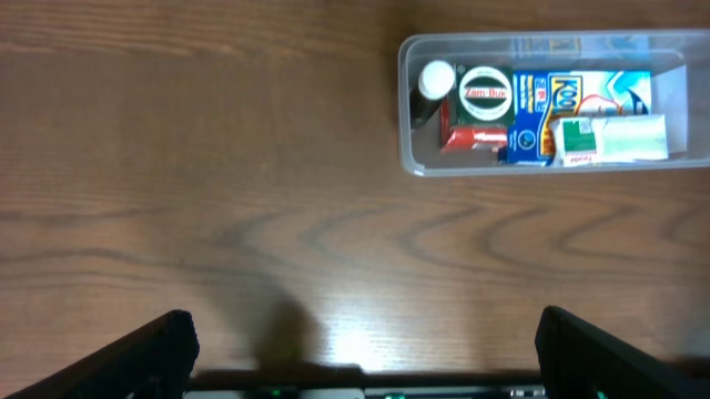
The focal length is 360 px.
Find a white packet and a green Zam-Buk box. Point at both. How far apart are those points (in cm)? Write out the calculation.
White packet: pixel (602, 139), depth ≈ 38.5 cm
Green Zam-Buk box: pixel (482, 93), depth ≈ 36.9 cm
Gap in the image plane ≈ 14.4 cm
Depth gap = 38.5 − 36.9 = 1.6 cm
Straight-line distance = √(gap in the image plane² + depth gap²) = √(14.4² + 1.6²) = 14.5 cm
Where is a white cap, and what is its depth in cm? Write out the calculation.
Position in the image: (437, 77)
Edges: (427, 98), (445, 62)
Apparent size = √((445 − 427)² + (98 − 62)²) = 40 px
Real size ≈ 3.4 cm
Depth = focal length × real size / apparent size = 360 × 3.4 / 40 = 30.6 cm
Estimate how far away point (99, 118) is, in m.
0.420
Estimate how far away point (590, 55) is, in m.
0.384
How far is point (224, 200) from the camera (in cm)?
42.5
